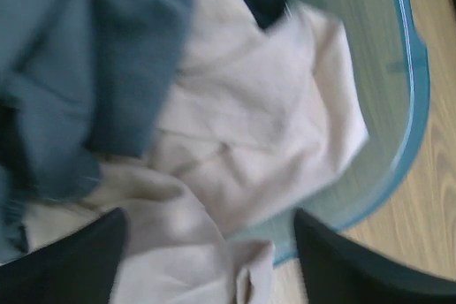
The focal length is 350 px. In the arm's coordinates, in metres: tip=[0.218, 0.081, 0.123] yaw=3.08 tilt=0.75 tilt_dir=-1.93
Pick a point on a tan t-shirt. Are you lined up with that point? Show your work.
Tan t-shirt: pixel (237, 126)
Where the gripper would land if lowered vertically: (189, 196)
Offset right in the picture: about 0.032 m
Offset up in the picture: about 0.037 m
Picture right, in the arm's axes = (cos(yaw), sin(yaw)) = (cos(3.08), sin(3.08)) = (-0.998, 0.062)
Picture up, in the arm's axes = (-sin(yaw), cos(yaw)) = (-0.062, -0.998)
Move = offset right * picture right + offset up * picture up = 0.032 * (-0.998, 0.062) + 0.037 * (-0.062, -0.998) = (-0.034, -0.035) m
Target = tip + move = (0.218, 0.081) + (-0.034, -0.035) = (0.184, 0.046) m
Length of the move = sqrt((-0.034)^2 + (-0.035)^2) = 0.049 m
Lined up (within 0.02 m)? 0.049 >= 0.02, so no
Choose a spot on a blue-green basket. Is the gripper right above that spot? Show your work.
Blue-green basket: pixel (414, 90)
Where the gripper would land if lowered vertically: (189, 196)
Offset right in the picture: about 0.132 m
Offset up in the picture: about 0.058 m
Picture right, in the arm's axes = (cos(yaw), sin(yaw)) = (cos(3.08), sin(3.08)) = (-0.998, 0.062)
Picture up, in the arm's axes = (-sin(yaw), cos(yaw)) = (-0.062, -0.998)
Move = offset right * picture right + offset up * picture up = 0.132 * (-0.998, 0.062) + 0.058 * (-0.062, -0.998) = (-0.135, -0.050) m
Target = tip + move = (0.218, 0.081) + (-0.135, -0.050) = (0.083, 0.031) m
Length of the move = sqrt((-0.135)^2 + (-0.050)^2) = 0.144 m
Lined up (within 0.02 m)? 0.144 >= 0.02, so no
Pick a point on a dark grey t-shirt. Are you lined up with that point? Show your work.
Dark grey t-shirt: pixel (43, 73)
Where the gripper would land if lowered vertically: (189, 196)
Offset right in the picture: about -0.063 m
Offset up in the picture: about 0.060 m
Picture right, in the arm's axes = (cos(yaw), sin(yaw)) = (cos(3.08), sin(3.08)) = (-0.998, 0.062)
Picture up, in the arm's axes = (-sin(yaw), cos(yaw)) = (-0.062, -0.998)
Move = offset right * picture right + offset up * picture up = -0.063 * (-0.998, 0.062) + 0.060 * (-0.062, -0.998) = (0.059, -0.064) m
Target = tip + move = (0.218, 0.081) + (0.059, -0.064) = (0.277, 0.017) m
Length of the move = sqrt(0.059^2 + (-0.064)^2) = 0.087 m
Lined up (within 0.02 m)? 0.087 >= 0.02, so no
